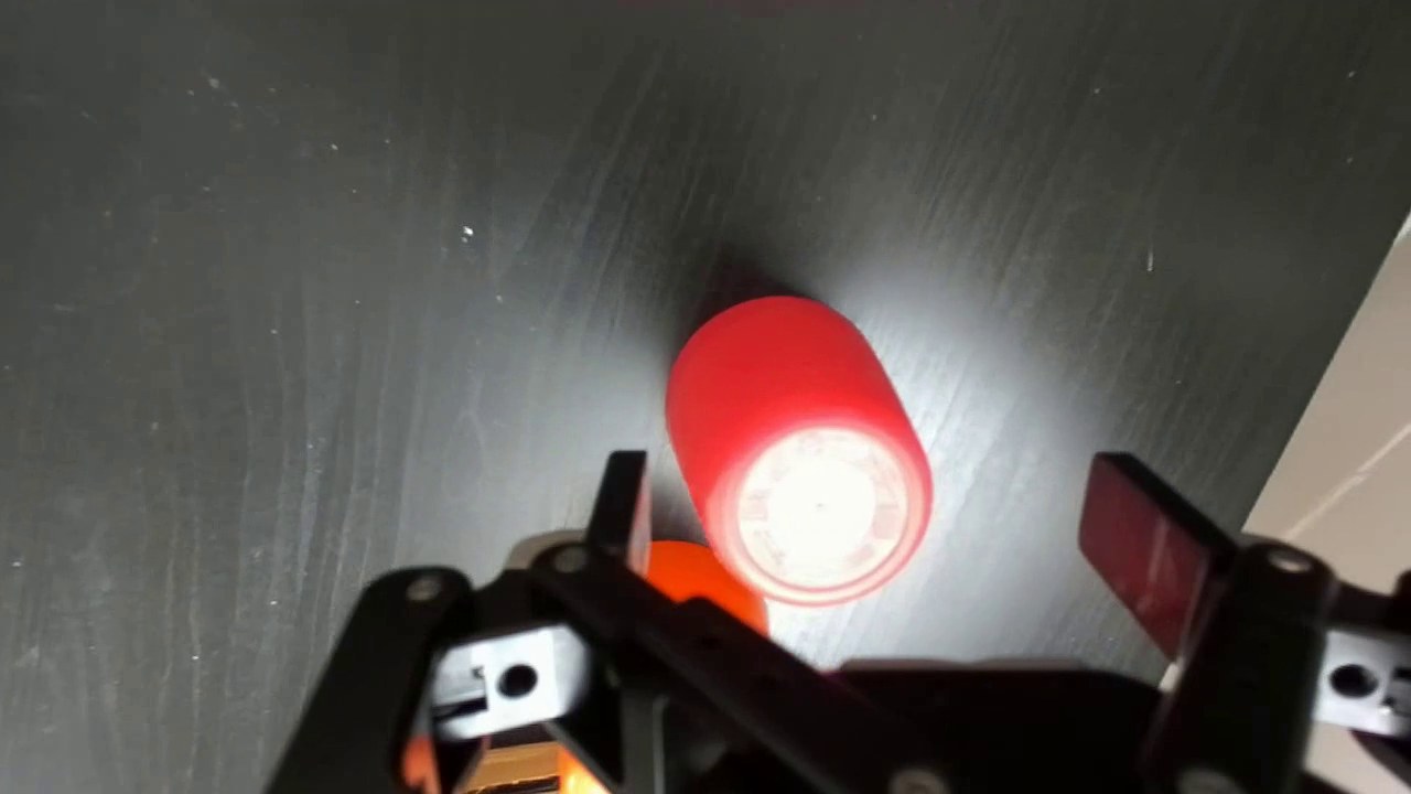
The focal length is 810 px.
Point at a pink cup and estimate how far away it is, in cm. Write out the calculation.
Pixel: (788, 376)
Endpoints: (689, 494), (904, 409)
Apparent size = sqrt((904 - 689)^2 + (494 - 409)^2) = 231 px
Actual size: about 5.7 cm
Depth = focal length * actual size / apparent size = 810 * 5.7 / 231 = 20.0 cm
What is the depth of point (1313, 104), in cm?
26.0
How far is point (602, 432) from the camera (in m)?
0.274
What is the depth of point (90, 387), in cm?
25.8
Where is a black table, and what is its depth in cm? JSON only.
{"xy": [332, 332], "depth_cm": 25.8}
